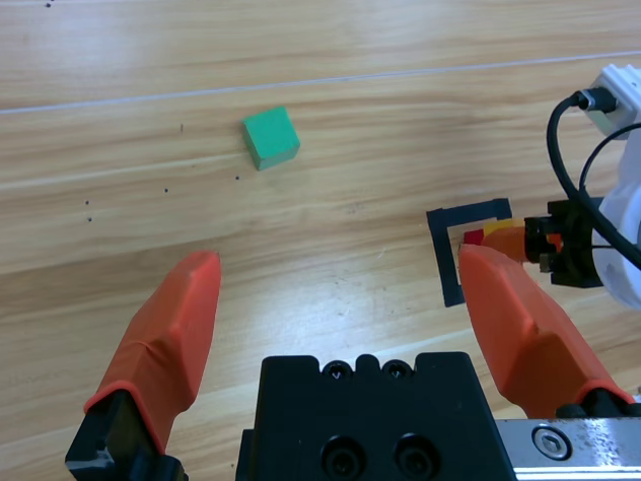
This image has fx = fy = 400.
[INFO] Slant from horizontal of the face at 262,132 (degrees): 1
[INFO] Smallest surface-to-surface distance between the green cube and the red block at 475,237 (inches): 7.9
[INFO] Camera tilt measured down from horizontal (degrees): 77
